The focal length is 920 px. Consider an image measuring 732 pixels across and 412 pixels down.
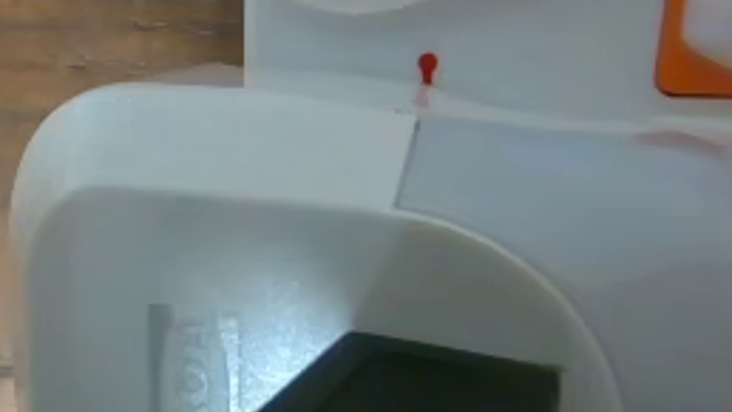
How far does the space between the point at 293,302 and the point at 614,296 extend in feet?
0.08

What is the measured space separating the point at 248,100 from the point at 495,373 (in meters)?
0.03

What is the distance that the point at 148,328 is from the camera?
7.8cm

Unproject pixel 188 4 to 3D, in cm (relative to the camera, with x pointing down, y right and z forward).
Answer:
(-2.9, -2.6, 13.2)

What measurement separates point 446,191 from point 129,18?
0.08 metres

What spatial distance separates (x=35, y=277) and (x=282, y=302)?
0.03 meters

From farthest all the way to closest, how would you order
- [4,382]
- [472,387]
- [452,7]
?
[4,382], [452,7], [472,387]

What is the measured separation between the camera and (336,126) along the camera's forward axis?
7.6 cm

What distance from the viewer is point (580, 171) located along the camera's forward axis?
2.92 inches

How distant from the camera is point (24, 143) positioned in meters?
0.14

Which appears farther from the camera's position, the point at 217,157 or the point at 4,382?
the point at 4,382

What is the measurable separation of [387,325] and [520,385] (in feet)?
0.04

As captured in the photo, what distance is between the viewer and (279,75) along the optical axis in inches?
3.86

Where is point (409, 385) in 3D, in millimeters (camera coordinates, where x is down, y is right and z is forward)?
(12, 3, 64)

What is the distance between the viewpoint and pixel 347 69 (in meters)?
0.10

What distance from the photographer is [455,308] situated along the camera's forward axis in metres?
0.07

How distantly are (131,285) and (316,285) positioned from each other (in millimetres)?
17

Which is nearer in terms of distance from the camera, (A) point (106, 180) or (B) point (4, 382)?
(A) point (106, 180)

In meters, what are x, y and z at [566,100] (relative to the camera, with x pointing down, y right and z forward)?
(-0.010, 0.019, 0.097)

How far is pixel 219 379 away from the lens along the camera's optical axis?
0.08 meters

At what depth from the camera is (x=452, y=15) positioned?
9.6 centimetres

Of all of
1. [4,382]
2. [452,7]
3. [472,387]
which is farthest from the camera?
[4,382]
